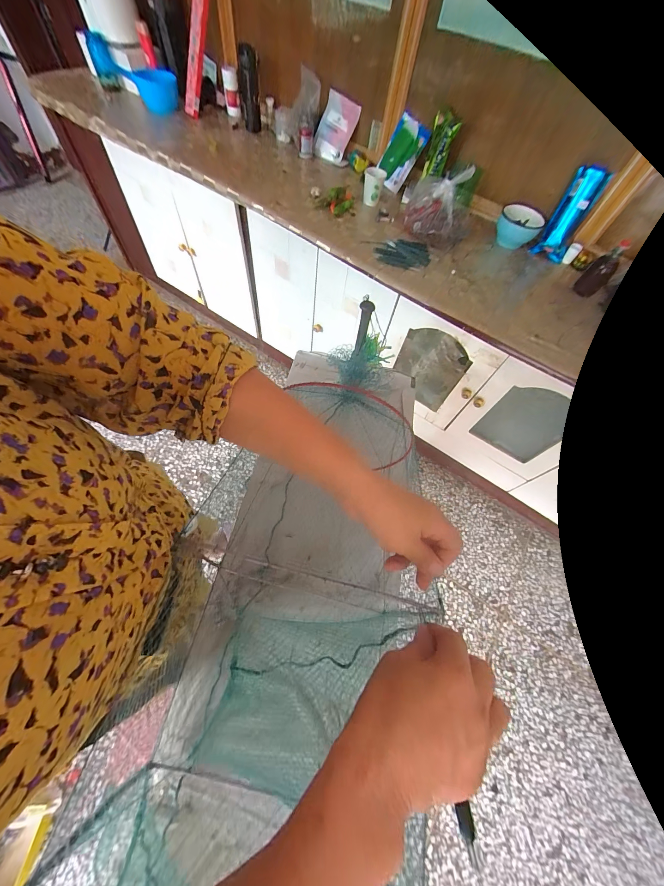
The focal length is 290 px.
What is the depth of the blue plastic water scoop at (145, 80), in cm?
104.8
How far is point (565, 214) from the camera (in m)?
0.909
